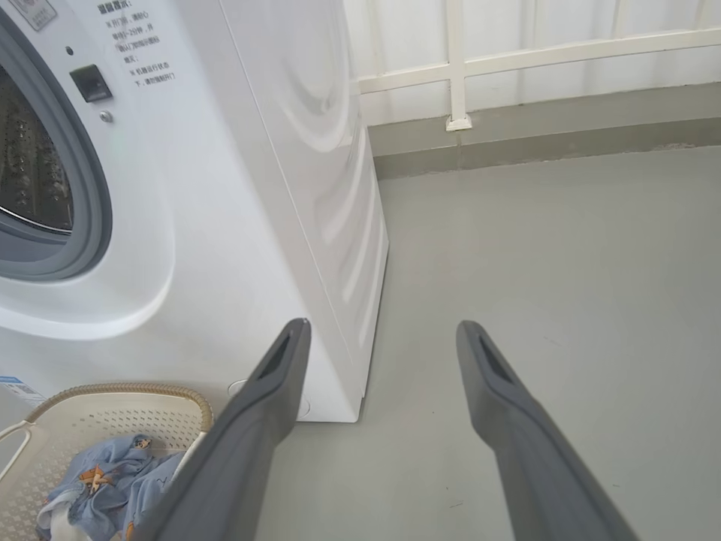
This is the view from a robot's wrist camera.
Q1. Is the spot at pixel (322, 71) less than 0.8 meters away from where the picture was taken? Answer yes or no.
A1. Yes.

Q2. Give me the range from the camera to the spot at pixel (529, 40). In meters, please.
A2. 0.912 meters.

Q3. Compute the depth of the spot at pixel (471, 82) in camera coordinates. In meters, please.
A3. 1.074 meters.

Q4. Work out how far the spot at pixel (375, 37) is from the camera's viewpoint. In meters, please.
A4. 0.950 meters.

